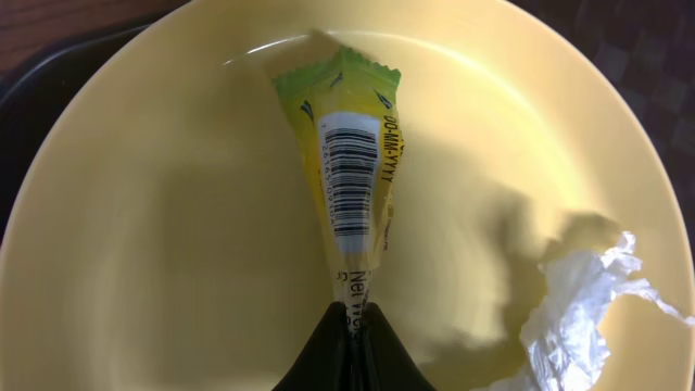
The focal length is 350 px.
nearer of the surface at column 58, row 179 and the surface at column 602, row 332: the surface at column 58, row 179
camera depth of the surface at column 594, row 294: 99 mm
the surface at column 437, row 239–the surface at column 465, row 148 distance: 31 mm
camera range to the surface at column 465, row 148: 114 mm
